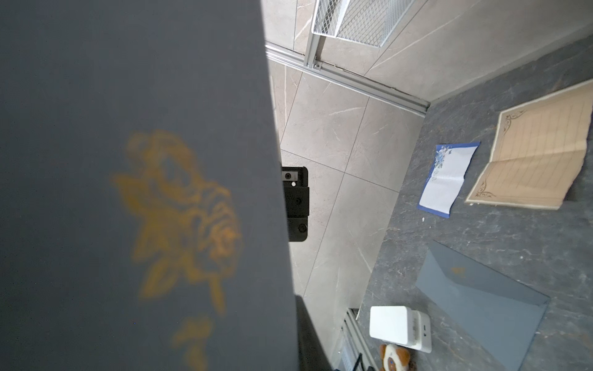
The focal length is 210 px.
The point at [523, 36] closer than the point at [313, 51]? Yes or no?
yes
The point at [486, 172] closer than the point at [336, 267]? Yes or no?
yes
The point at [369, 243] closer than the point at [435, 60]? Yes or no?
no
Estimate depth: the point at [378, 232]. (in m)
0.759 m
